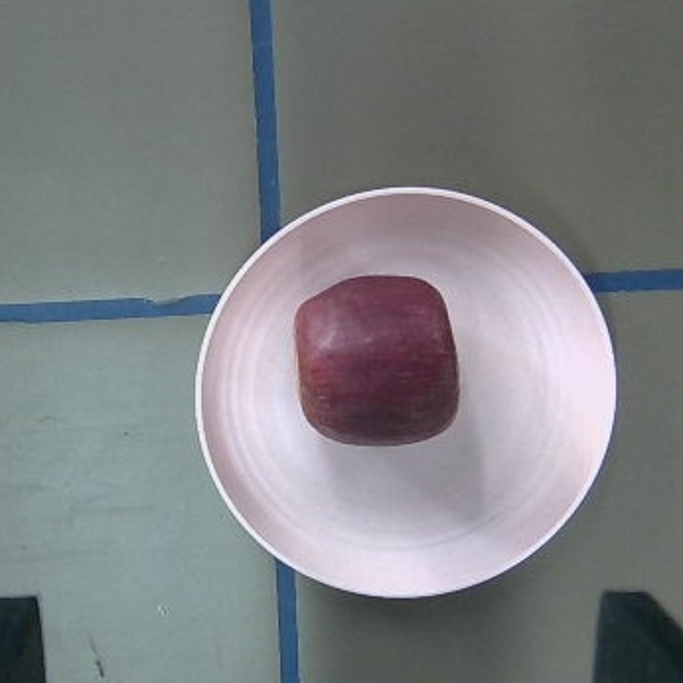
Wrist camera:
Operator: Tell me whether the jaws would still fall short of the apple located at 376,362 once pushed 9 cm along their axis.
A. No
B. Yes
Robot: B
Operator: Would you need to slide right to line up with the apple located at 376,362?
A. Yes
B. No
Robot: A
